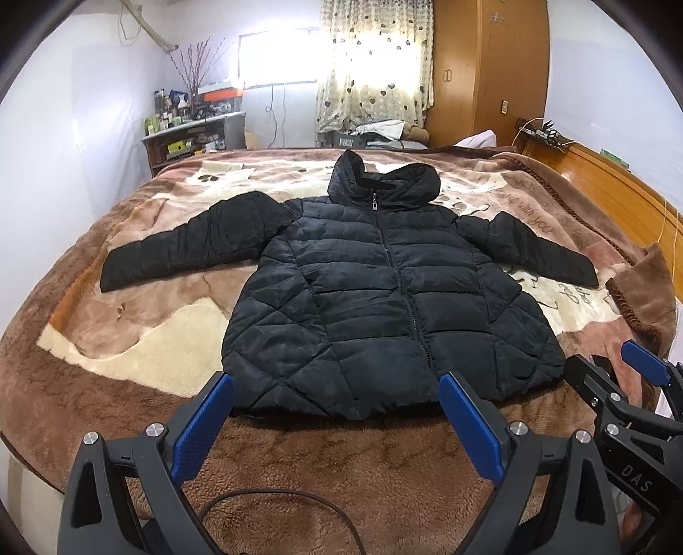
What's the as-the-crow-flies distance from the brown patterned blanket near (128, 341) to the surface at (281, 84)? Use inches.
I'd say 84.0 in.
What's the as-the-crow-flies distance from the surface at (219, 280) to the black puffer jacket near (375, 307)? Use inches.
I'd say 11.0 in.
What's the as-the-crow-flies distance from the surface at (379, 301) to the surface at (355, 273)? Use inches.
I'd say 2.7 in.
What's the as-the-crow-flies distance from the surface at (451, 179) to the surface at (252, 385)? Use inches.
I'd say 42.9 in.
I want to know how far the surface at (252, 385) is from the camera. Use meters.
0.274 m.
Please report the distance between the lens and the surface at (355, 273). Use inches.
Roughly 16.5 in.
